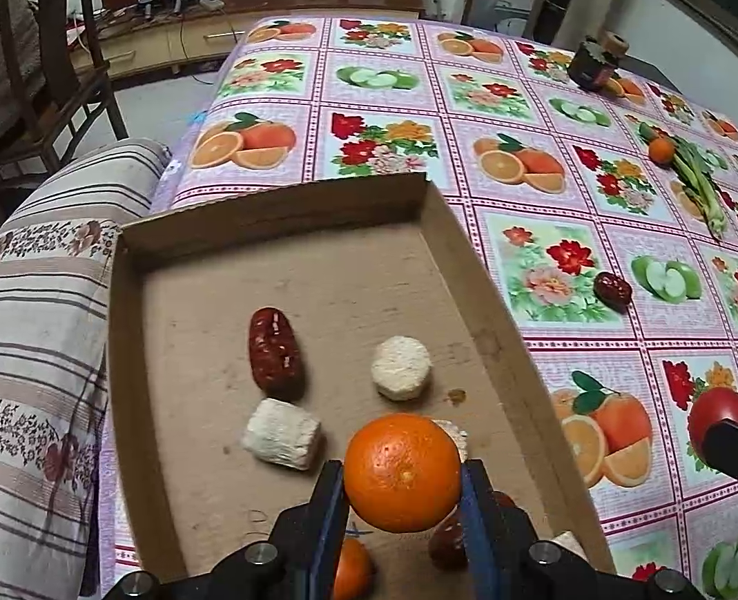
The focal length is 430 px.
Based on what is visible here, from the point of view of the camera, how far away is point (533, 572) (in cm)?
6.5

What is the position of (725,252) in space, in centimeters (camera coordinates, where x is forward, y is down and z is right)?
(34.6, -7.1, 38.6)

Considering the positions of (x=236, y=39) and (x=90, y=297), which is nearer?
(x=90, y=297)

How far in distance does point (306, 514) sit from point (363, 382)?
14.1 centimetres

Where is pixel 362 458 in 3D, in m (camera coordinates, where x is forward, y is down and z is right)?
(0.105, 0.041, -0.002)

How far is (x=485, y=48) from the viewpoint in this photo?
49.0 centimetres

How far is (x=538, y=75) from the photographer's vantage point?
48.0 cm

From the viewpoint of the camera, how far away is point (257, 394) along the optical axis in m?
0.22

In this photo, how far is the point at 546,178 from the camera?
35.6 cm

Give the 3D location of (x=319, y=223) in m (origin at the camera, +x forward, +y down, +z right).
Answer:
(0.283, -0.052, -0.033)

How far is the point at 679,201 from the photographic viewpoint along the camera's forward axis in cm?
37.6

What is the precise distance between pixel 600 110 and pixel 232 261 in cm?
48.2

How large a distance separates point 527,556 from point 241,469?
16.4 centimetres

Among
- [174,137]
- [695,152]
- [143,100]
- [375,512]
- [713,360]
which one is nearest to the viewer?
[375,512]

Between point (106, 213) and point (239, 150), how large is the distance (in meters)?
0.35

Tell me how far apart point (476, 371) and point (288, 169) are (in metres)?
0.21

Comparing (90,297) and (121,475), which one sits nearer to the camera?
(121,475)

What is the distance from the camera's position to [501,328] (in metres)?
0.23

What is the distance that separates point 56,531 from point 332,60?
607 mm

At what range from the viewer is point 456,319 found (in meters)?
0.27

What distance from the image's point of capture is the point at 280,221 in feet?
0.89

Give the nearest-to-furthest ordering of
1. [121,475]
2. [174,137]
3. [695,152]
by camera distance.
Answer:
[121,475] < [695,152] < [174,137]

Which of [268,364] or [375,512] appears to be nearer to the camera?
[375,512]
